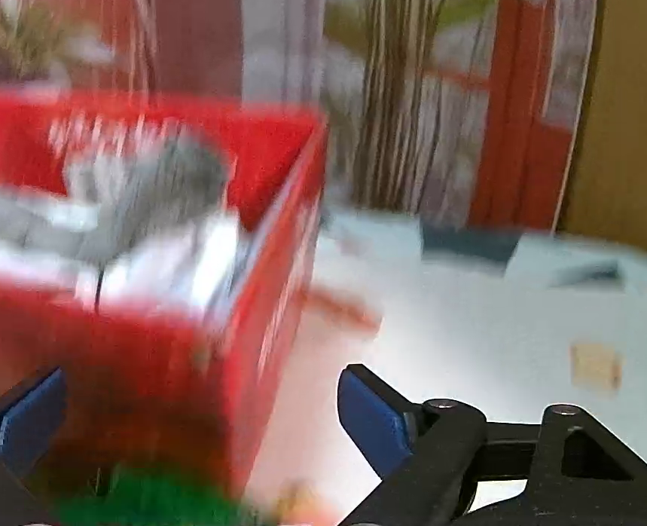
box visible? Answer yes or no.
Yes.
